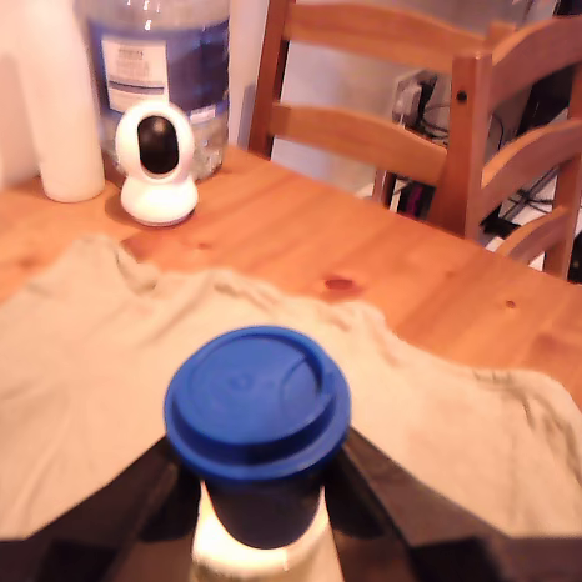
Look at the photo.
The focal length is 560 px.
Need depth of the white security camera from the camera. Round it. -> 55 cm
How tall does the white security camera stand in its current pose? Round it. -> 11 cm
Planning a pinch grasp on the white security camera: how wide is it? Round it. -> 7 cm
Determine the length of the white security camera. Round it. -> 12 cm
